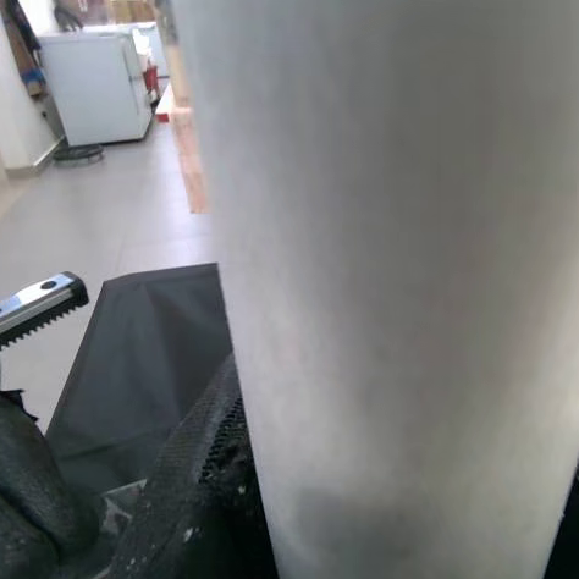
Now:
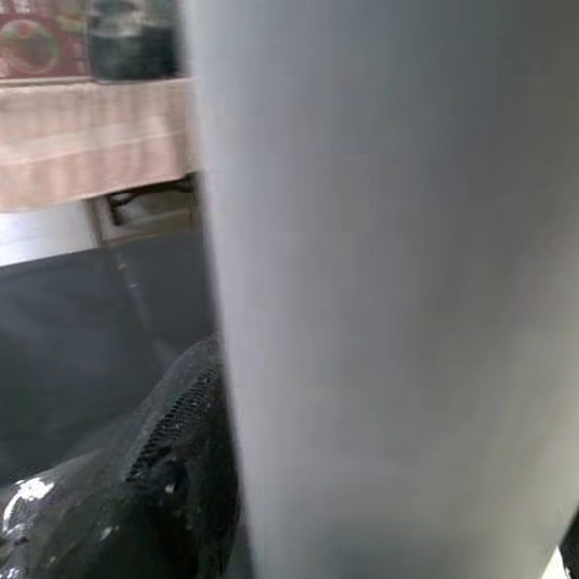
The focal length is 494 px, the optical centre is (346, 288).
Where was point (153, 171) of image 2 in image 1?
hidden
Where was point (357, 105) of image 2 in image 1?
out of view
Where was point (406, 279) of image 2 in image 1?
out of view
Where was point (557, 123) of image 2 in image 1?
out of view
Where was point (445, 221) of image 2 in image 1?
out of view
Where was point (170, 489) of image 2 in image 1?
on the gripper
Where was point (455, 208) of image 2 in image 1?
out of view
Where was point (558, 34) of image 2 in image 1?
out of view
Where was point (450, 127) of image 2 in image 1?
out of view
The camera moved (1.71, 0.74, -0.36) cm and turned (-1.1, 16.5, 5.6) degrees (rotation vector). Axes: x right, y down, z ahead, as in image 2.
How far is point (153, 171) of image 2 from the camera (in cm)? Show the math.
Same point in image 1: hidden, so can't triangulate
Depth: about 96.2 cm
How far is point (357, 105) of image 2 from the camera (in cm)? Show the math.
Same point in image 1: out of view, so can't triangulate
Depth: about 4.5 cm
